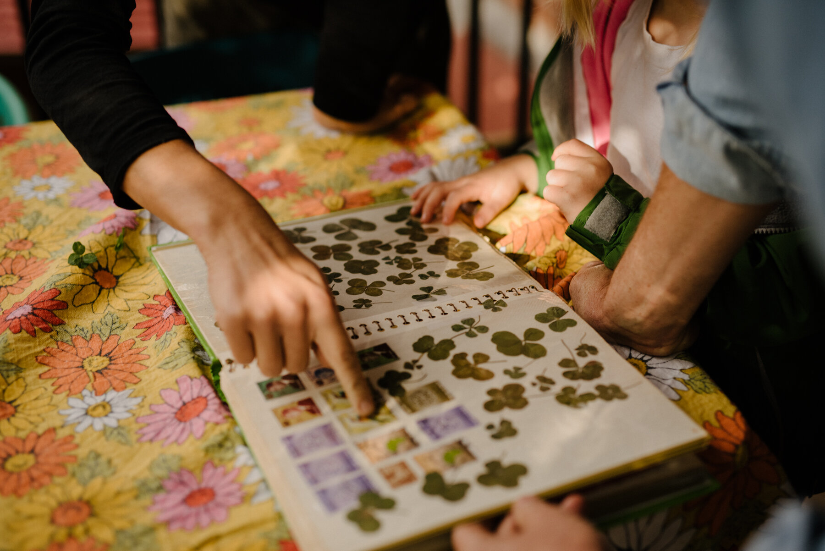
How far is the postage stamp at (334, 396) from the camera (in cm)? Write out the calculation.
Endpoints: (330, 388), (341, 410)
Actual size ≈ 1.8 cm
Apparent size = √((341 − 330)² + (410 − 388)²) = 25 px
Focal length ≈ 570 px
Distance = focal length × actual size ÷ apparent size = 570 × 1.8 ÷ 25 = 41.0 cm
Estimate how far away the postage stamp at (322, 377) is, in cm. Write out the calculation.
Endpoints: (309, 380), (334, 372)
Actual size ≈ 2.0 cm
Apparent size = √((334 − 309)² + (380 − 372)²) = 26 px
Distance = focal length × actual size ÷ apparent size = 570 × 2.0 ÷ 26 = 43.8 cm
